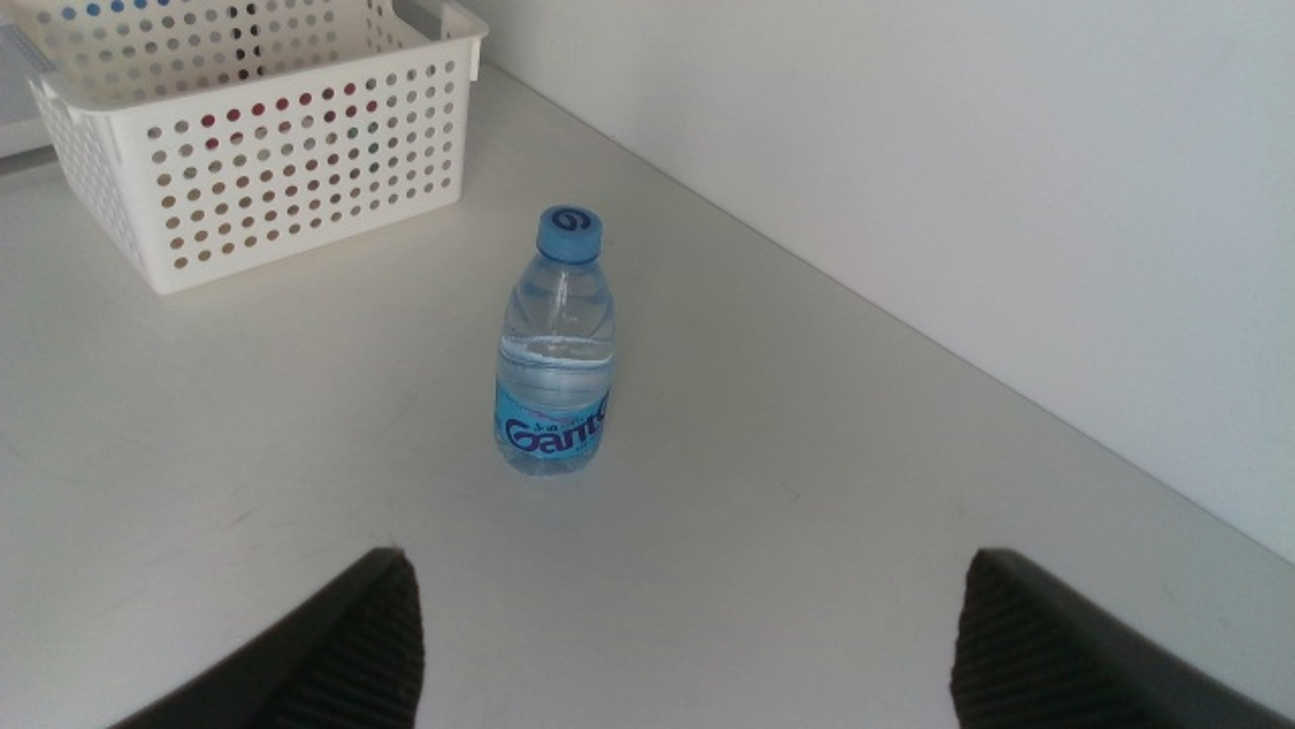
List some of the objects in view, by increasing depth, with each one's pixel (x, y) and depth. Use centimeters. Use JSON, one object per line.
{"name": "blue water bottle", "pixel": [555, 349], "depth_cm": 46.5}
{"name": "white plastic basket", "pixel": [209, 140], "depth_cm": 54.3}

